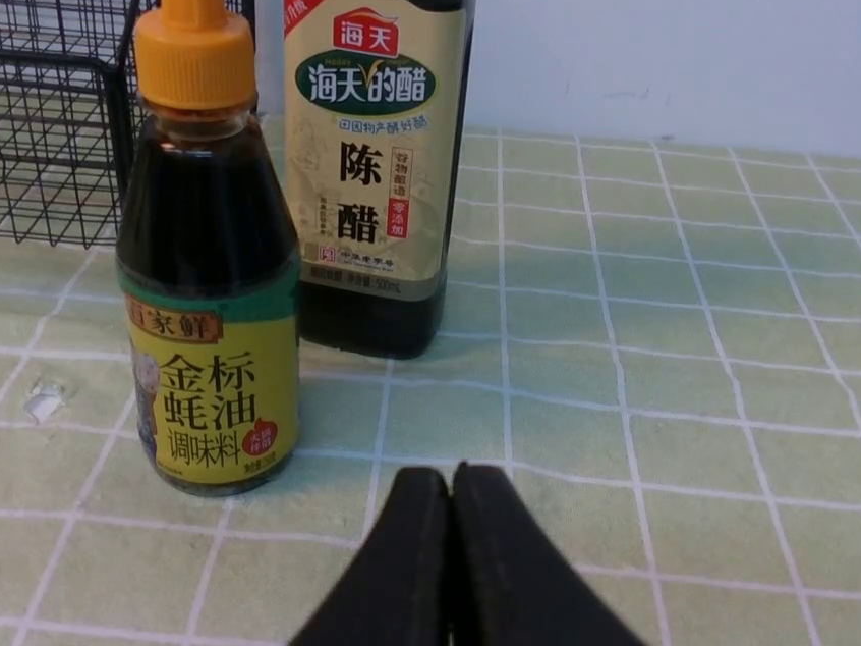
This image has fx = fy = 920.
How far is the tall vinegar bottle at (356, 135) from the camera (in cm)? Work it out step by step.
Actual size ~ 6.5 cm
Endpoints: (285, 135), (460, 135)
Apparent size = 460 - 285 = 175 px
Distance = focal length * actual size / apparent size = 920 * 6.5 / 175 = 34.2 cm
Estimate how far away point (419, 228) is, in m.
0.353
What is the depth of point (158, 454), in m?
0.318
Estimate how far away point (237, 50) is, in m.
0.251
